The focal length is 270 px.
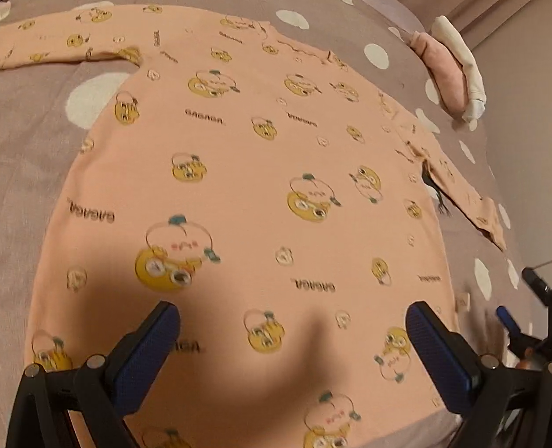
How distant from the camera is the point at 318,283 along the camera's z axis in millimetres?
180

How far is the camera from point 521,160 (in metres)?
0.767

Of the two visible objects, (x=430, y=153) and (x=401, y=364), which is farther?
(x=430, y=153)

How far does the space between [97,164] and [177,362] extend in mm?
125

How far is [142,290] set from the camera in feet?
0.417

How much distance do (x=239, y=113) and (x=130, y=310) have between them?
0.574ft

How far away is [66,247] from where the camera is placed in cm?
11.4

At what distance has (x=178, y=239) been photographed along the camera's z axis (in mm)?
148

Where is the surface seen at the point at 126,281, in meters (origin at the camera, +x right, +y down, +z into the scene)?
(-0.080, 0.030, 0.125)

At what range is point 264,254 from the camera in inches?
6.74

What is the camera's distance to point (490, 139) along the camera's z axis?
3.024ft

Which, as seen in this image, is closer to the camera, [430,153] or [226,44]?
[226,44]

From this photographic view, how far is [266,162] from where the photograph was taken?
0.677 feet

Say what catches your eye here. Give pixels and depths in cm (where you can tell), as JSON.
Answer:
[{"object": "spotted bedspread", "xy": [1, 169]}, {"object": "small peach long-sleeved shirt", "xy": [251, 186], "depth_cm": 19.0}]

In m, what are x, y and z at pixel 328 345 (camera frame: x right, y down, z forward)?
(0.034, 0.080, 0.163)

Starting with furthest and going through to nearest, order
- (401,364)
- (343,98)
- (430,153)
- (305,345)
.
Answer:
(430,153) > (343,98) > (401,364) > (305,345)

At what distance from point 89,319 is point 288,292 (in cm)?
12.0

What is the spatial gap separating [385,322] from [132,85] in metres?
0.275
